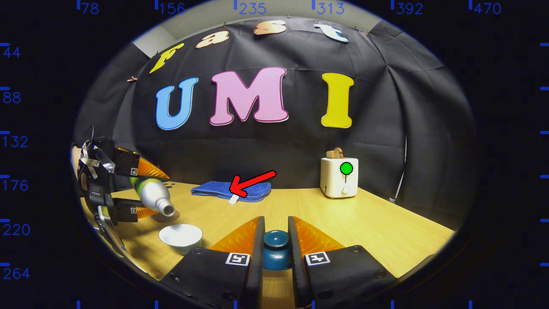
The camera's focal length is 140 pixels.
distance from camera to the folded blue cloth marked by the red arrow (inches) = 23.8
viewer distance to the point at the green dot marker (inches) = 17.8
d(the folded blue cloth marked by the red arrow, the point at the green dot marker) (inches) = 19.6
